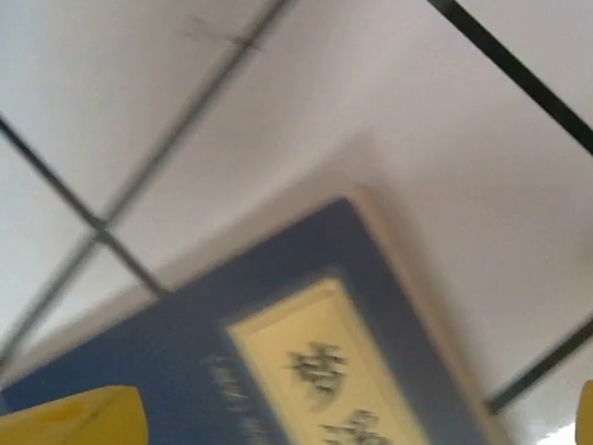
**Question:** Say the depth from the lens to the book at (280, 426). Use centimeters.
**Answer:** 13.0 centimetres

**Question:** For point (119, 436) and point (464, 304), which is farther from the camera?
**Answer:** point (464, 304)

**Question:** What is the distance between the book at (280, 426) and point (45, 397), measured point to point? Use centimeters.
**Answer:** 6.8 centimetres

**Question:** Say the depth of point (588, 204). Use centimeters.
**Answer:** 10.9 centimetres

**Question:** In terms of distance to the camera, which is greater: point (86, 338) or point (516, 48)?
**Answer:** point (86, 338)

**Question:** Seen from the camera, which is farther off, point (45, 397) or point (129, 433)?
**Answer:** point (45, 397)

